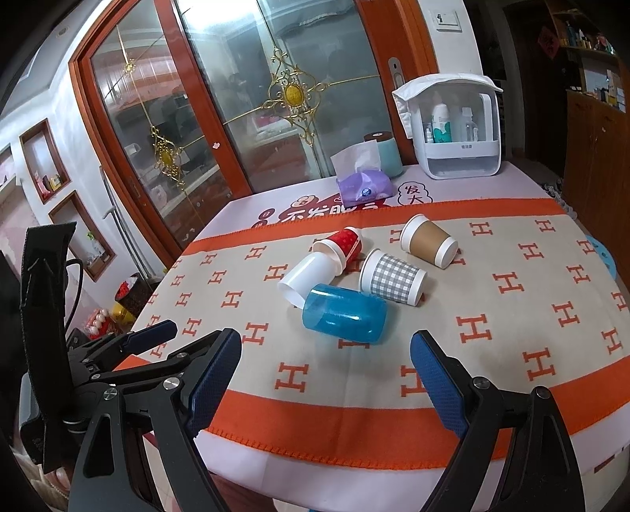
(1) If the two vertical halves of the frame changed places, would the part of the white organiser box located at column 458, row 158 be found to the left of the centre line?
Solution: yes
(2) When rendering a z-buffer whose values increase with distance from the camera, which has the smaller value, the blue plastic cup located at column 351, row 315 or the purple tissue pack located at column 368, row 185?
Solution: the blue plastic cup
